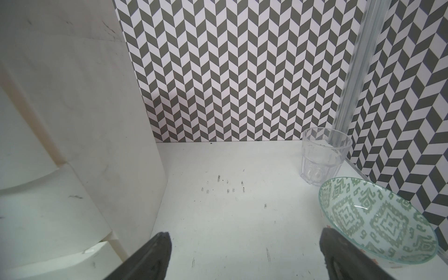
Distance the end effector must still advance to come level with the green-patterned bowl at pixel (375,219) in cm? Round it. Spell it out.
ten centimetres

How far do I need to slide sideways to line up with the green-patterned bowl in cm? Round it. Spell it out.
twenty centimetres right

